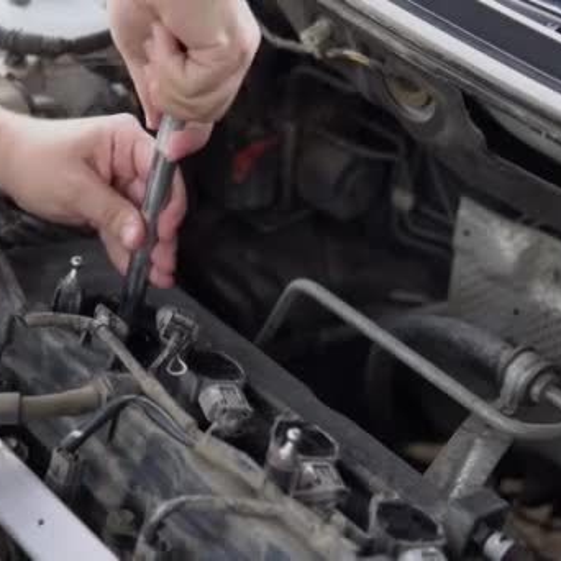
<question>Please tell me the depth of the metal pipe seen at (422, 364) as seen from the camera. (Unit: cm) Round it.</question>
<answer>That's 129 cm.</answer>
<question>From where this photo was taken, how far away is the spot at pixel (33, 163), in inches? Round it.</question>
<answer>Estimated at 55 in.</answer>
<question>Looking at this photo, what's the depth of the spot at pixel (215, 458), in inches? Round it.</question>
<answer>48 in.</answer>
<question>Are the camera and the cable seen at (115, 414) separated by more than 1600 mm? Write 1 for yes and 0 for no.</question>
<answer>0</answer>
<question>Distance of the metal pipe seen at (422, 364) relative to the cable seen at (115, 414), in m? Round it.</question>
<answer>Around 0.23 m, point to point.</answer>
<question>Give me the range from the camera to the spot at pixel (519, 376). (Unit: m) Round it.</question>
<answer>Looks like 1.30 m.</answer>
